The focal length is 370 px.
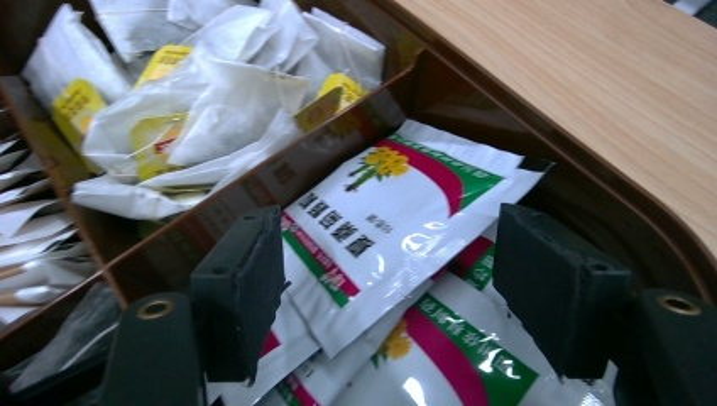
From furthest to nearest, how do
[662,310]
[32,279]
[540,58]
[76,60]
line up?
1. [540,58]
2. [76,60]
3. [32,279]
4. [662,310]

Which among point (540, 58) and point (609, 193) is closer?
point (609, 193)

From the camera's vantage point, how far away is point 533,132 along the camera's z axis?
0.116 metres

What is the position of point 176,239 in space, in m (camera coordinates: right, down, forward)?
(-0.055, 0.011, 0.110)

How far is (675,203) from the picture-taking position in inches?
6.73

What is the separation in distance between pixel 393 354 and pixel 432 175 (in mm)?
57

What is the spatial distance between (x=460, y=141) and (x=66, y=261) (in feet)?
0.425

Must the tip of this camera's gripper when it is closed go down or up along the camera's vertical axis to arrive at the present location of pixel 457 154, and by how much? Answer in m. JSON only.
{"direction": "up", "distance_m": 0.024}

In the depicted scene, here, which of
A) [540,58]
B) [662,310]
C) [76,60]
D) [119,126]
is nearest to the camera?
[662,310]

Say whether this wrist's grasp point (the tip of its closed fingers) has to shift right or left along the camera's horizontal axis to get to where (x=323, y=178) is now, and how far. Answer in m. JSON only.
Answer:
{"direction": "left", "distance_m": 0.022}

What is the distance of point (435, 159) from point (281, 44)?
7.6cm

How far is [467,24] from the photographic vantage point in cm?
22.3

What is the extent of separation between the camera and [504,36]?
0.219 meters

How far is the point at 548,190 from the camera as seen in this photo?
0.406 ft

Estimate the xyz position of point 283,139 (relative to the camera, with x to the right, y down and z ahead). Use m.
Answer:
(-0.024, -0.021, 0.119)

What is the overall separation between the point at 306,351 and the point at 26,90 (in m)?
0.156

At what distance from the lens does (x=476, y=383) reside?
0.303 ft

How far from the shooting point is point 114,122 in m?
0.121

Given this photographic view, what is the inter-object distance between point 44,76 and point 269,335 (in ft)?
0.480

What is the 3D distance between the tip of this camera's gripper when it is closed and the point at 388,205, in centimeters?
0.7

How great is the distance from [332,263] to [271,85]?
0.072 meters

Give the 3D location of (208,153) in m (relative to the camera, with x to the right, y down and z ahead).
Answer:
(-0.053, -0.018, 0.130)

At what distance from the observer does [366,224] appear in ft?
0.373

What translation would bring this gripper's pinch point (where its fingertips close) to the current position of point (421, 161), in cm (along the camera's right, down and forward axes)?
(1.4, -2.1, 1.7)

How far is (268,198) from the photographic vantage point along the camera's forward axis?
0.420 ft

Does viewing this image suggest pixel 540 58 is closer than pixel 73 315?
No
